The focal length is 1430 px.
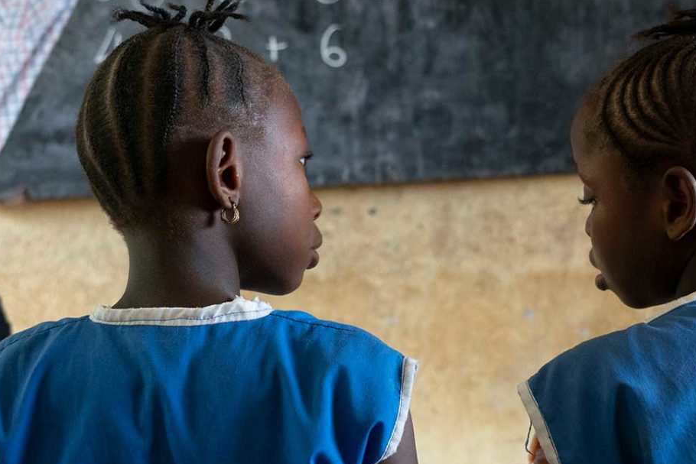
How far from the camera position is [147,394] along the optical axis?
3.67 ft

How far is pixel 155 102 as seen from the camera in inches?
47.2

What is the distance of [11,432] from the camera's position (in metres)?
1.13

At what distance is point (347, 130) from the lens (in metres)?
2.88

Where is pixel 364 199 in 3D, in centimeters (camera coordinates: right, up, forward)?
(3, 7, 293)

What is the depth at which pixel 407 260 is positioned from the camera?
2930 millimetres

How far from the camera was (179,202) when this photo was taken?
3.95 ft

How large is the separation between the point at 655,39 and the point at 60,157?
1836mm

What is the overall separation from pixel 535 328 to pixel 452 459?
0.32 meters

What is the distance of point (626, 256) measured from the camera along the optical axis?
1.28m

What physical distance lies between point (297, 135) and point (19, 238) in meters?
1.85

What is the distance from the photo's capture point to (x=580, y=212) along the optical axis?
9.50 feet

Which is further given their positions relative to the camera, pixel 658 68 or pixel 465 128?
pixel 465 128

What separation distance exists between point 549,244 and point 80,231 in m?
0.97

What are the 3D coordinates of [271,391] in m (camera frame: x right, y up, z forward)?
(-0.06, -0.12, 1.11)

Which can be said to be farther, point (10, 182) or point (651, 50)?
point (10, 182)

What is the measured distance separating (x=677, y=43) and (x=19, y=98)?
4.81 ft

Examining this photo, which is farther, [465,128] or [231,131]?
[465,128]

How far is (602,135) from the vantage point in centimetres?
129

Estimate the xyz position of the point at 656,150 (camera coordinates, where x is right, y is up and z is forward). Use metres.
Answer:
(0.27, 0.07, 1.25)

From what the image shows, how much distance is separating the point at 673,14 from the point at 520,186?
5.11 feet
